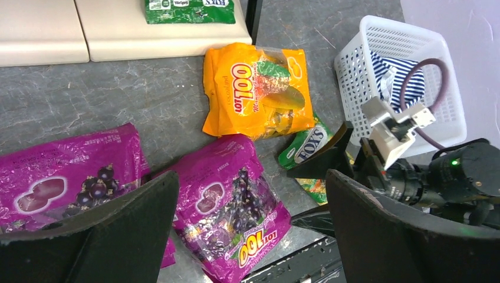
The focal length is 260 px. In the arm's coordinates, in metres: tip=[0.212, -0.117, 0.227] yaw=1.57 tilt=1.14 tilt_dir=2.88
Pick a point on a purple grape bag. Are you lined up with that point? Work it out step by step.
Purple grape bag: at (232, 220)
Where the gripper would land if lowered straight down: (169, 183)
Error right in the image: about 0.059 m
Error up in the image: about -0.044 m
Image right, in the arm's axes = (cos(yaw), sin(yaw)) = (cos(1.57), sin(1.57)) = (0.001, 1.000)
Image up, in the arm's axes = (-sin(yaw), cos(yaw)) = (-1.000, 0.001)
Move = error right * image right + error up * image up = 0.059 * (0.001, 1.000) + (-0.044) * (-1.000, 0.001) = (0.044, 0.059) m
Goal = tip + move = (0.212, -0.117) + (0.044, 0.059) = (0.256, -0.058) m
Length of the move = sqrt(0.044^2 + 0.059^2) = 0.074 m
Lined up (within 0.02 m)? 0.074 >= 0.02, so no
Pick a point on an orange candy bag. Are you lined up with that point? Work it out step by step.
Orange candy bag: at (256, 86)
Where the gripper would land if lowered straight down: (169, 183)
Error right in the image: about 0.098 m
Error up in the image: about 0.134 m
Image right, in the arm's axes = (cos(yaw), sin(yaw)) = (cos(1.57), sin(1.57)) = (0.001, 1.000)
Image up, in the arm's axes = (-sin(yaw), cos(yaw)) = (-1.000, 0.001)
Move = error right * image right + error up * image up = 0.098 * (0.001, 1.000) + 0.134 * (-1.000, 0.001) = (-0.134, 0.098) m
Goal = tip + move = (0.212, -0.117) + (-0.134, 0.098) = (0.078, -0.019) m
Length of the move = sqrt((-0.134)^2 + 0.098^2) = 0.166 m
Lined up (within 0.02 m)? 0.166 >= 0.02, so no
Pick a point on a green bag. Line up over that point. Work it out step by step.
Green bag: at (165, 11)
Where the gripper would land if lowered straight down: (169, 183)
Error right in the image: about -0.025 m
Error up in the image: about 0.224 m
Image right, in the arm's axes = (cos(yaw), sin(yaw)) = (cos(1.57), sin(1.57)) = (0.001, 1.000)
Image up, in the arm's axes = (-sin(yaw), cos(yaw)) = (-1.000, 0.001)
Move = error right * image right + error up * image up = -0.025 * (0.001, 1.000) + 0.224 * (-1.000, 0.001) = (-0.224, -0.025) m
Goal = tip + move = (0.212, -0.117) + (-0.224, -0.025) = (-0.012, -0.142) m
Length of the move = sqrt((-0.224)^2 + (-0.025)^2) = 0.225 m
Lined up already (within 0.02 m)? 0.225 >= 0.02, so no
